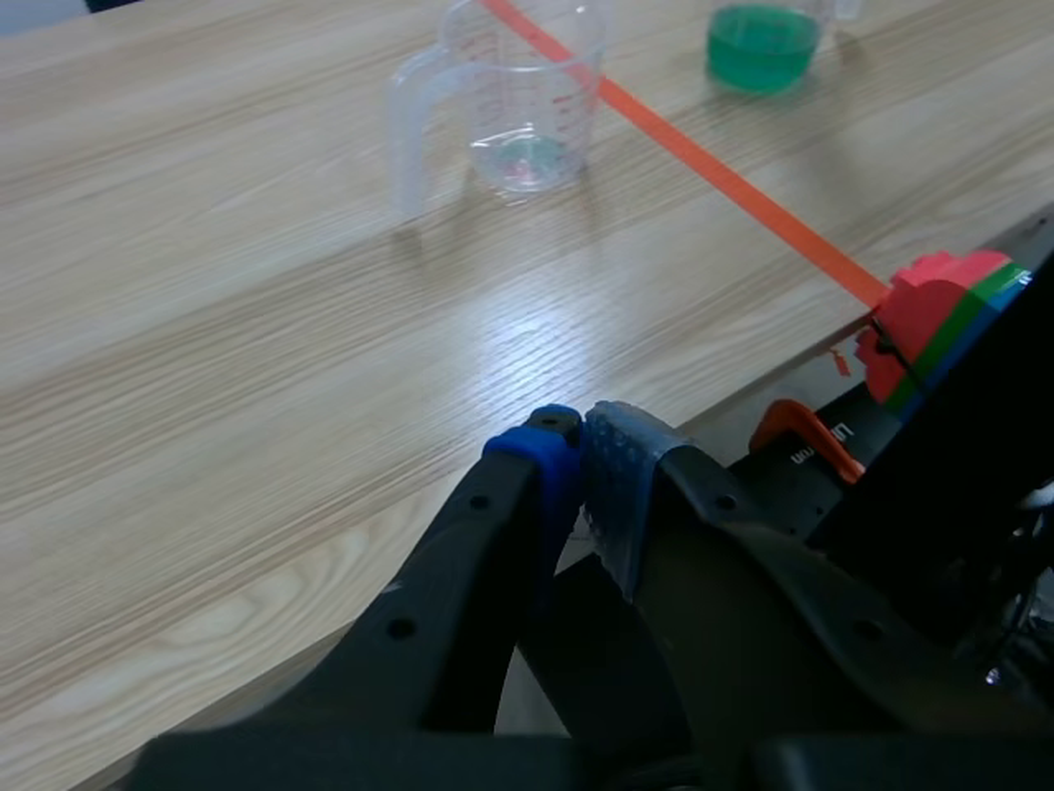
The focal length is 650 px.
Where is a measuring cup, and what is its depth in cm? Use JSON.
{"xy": [529, 102], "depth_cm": 34.0}
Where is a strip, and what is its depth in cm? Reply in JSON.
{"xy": [817, 251], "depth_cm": 36.7}
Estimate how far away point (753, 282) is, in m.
0.355
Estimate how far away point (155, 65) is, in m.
0.496
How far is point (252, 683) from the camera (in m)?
0.249
